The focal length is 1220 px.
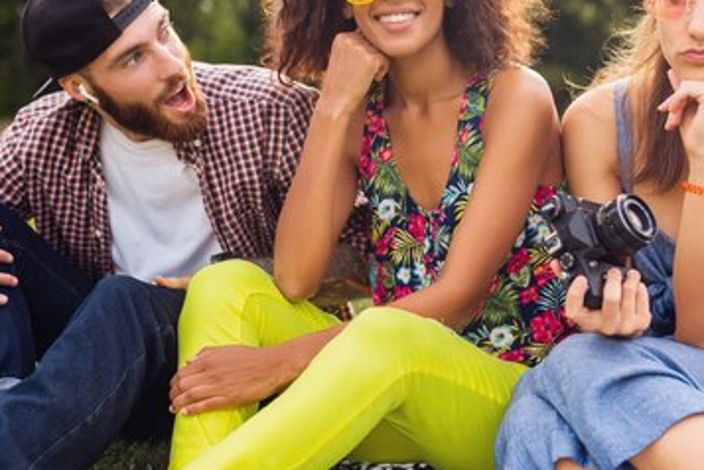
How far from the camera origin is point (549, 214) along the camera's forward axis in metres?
2.44

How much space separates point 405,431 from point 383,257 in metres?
0.64

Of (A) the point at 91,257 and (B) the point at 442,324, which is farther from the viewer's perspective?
(A) the point at 91,257

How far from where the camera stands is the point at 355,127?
314cm

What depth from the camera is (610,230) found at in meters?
2.33

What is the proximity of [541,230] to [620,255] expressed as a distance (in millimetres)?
590

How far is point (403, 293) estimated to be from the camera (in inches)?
120

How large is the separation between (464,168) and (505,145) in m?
0.14

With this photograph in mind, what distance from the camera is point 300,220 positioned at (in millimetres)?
2938

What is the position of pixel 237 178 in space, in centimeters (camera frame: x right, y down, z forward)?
(-30, -15, 316)

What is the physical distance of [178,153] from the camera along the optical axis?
10.4 ft

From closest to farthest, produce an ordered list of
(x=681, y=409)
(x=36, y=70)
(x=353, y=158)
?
1. (x=681, y=409)
2. (x=353, y=158)
3. (x=36, y=70)

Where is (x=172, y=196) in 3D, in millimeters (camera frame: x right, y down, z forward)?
(-475, -102, 3244)

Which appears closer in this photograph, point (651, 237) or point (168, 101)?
point (651, 237)

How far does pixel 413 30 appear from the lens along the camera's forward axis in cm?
293

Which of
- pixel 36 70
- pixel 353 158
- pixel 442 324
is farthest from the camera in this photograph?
pixel 36 70

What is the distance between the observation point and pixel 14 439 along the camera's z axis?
2334 mm

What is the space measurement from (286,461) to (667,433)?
0.72m

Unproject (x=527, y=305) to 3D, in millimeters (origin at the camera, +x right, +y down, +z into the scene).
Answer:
(429, 171, 2954)

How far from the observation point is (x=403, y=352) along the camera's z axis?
2.44 metres

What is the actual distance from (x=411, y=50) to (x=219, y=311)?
2.59 ft

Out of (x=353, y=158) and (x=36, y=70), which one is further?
(x=36, y=70)

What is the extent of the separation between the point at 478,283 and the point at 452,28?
0.70m
